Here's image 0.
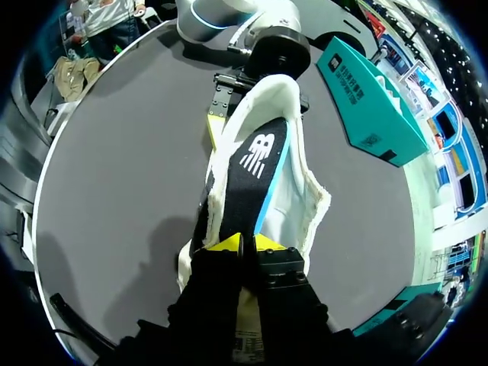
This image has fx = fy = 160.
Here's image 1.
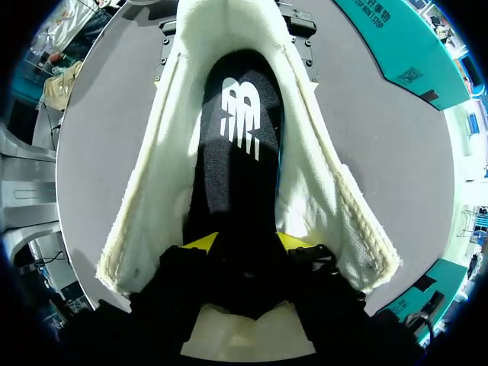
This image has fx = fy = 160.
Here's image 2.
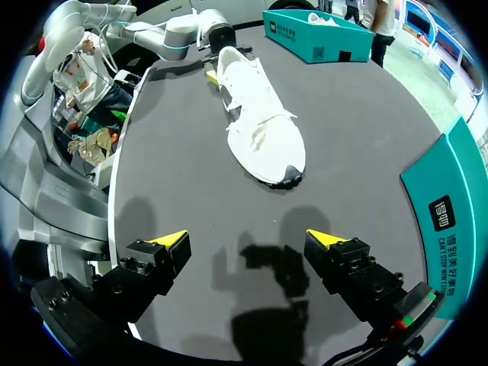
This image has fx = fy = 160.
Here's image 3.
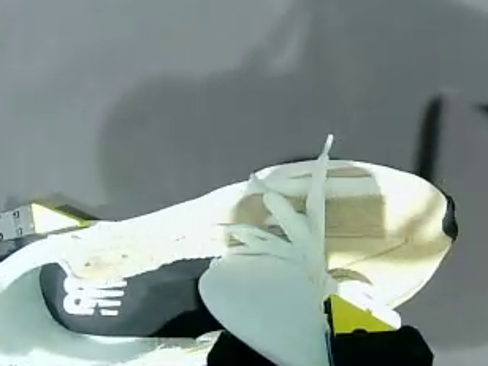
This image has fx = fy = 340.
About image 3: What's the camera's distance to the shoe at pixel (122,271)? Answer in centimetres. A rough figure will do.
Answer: ~19cm
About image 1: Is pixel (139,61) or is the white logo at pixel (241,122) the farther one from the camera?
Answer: pixel (139,61)
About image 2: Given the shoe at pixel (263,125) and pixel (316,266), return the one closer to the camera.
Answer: pixel (316,266)
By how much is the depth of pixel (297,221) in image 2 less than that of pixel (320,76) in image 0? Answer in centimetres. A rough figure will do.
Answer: 18cm
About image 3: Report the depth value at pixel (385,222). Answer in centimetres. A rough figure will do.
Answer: ~17cm
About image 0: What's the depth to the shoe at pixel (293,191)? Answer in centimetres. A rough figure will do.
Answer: ~13cm
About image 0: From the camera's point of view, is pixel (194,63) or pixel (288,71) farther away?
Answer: pixel (194,63)
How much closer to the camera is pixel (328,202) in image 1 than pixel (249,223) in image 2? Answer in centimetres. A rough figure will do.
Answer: 17cm
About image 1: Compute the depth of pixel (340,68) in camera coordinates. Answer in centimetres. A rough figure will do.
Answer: ~15cm
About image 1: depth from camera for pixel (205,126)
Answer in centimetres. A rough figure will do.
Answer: ~11cm
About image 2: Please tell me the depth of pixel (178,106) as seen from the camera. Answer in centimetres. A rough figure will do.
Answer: ~39cm
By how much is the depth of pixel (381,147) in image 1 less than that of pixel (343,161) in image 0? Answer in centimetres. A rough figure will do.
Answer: 13cm
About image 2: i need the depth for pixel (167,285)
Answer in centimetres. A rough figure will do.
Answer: ~7cm
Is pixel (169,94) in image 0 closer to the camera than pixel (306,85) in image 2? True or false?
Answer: true
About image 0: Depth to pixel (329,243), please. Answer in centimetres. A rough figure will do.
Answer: ~20cm
